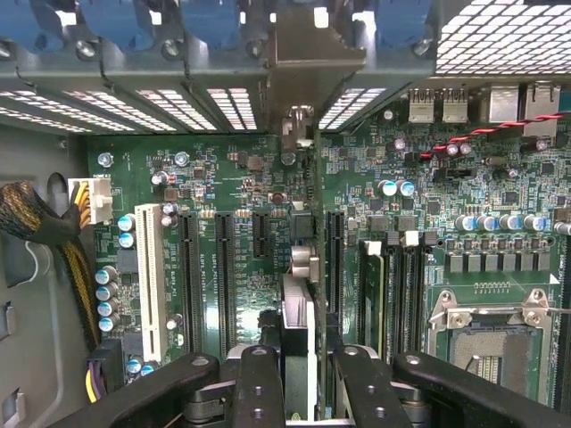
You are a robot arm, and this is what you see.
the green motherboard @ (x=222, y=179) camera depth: 19.6 cm.
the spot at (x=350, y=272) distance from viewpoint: 20.3 cm.
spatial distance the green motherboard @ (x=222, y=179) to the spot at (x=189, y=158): 2.2 cm.
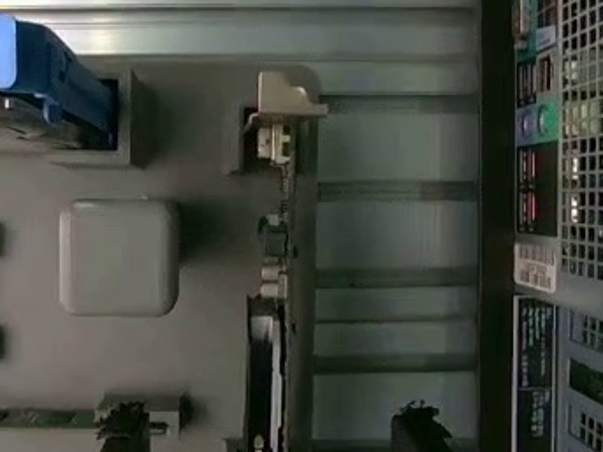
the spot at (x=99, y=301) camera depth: 16.6 cm.
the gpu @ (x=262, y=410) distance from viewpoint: 23.8 cm.
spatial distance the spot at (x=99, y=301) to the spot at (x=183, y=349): 14.8 cm.
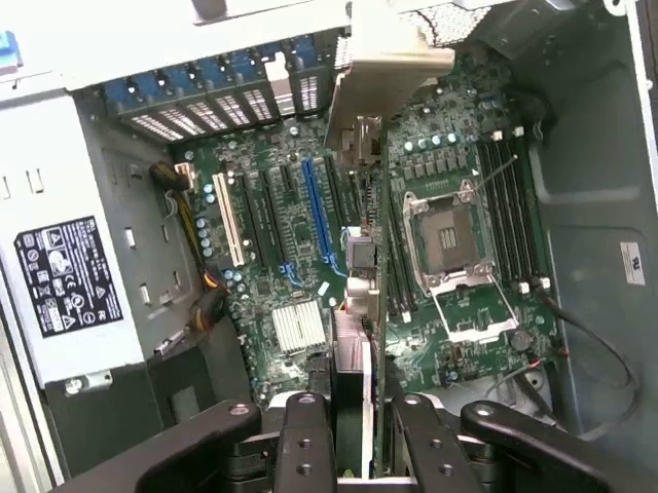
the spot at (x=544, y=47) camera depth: 30.7 cm.
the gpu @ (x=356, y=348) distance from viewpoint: 13.0 cm.
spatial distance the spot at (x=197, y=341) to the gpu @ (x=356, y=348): 18.9 cm.
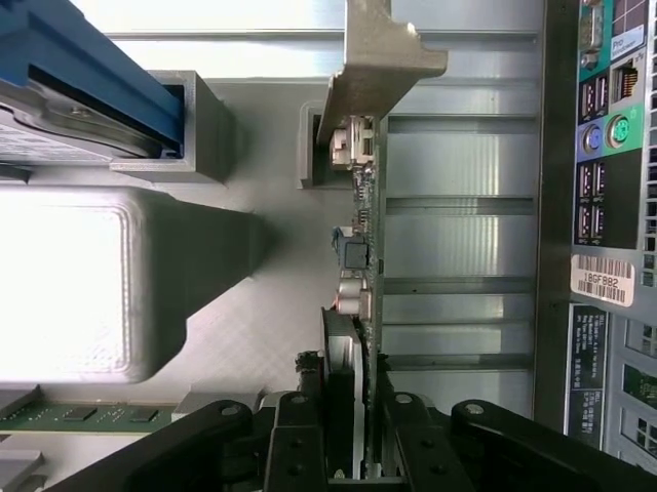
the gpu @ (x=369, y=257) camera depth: 12.9 cm.
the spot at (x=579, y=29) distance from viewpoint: 17.3 cm.
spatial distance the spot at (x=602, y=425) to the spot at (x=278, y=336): 16.0 cm.
